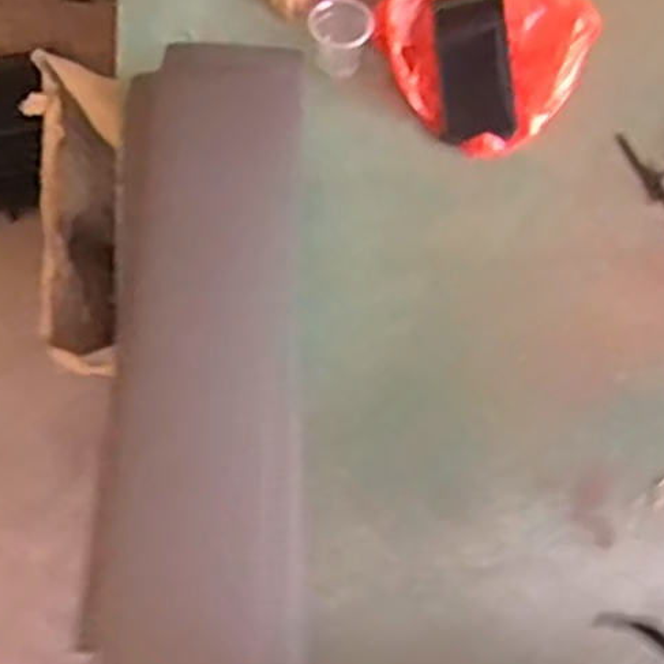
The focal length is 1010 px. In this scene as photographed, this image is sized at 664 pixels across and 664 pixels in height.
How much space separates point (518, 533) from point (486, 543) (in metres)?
0.030

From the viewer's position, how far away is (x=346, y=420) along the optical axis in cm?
86.2

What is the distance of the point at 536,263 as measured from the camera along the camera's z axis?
94.9cm

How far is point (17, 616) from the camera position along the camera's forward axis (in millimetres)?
1302

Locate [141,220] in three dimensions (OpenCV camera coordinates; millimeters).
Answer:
(-172, -101, 913)

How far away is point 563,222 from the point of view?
3.176ft

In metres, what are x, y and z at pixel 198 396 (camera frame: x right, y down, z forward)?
(-0.112, 0.053, 0.858)

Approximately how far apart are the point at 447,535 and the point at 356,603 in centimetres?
9.1

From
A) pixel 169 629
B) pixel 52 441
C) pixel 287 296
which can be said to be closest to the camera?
pixel 169 629

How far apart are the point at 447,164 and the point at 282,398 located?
11.57 inches

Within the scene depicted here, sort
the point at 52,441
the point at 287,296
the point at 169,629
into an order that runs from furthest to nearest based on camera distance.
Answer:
the point at 52,441 > the point at 287,296 > the point at 169,629

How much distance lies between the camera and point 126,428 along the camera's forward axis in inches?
33.26

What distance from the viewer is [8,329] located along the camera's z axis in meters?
1.440

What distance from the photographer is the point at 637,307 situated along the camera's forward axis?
0.933m

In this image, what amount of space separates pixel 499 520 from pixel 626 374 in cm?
18.2

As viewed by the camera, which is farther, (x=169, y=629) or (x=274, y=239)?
(x=274, y=239)

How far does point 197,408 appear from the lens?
2.802ft

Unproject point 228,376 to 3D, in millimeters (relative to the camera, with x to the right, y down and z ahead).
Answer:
(-87, 37, 862)

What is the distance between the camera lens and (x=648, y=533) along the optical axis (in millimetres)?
840

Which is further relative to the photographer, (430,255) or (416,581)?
(430,255)

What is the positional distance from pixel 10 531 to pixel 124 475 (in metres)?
0.580

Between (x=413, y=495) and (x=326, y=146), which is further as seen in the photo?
(x=326, y=146)

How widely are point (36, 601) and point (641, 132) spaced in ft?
3.036
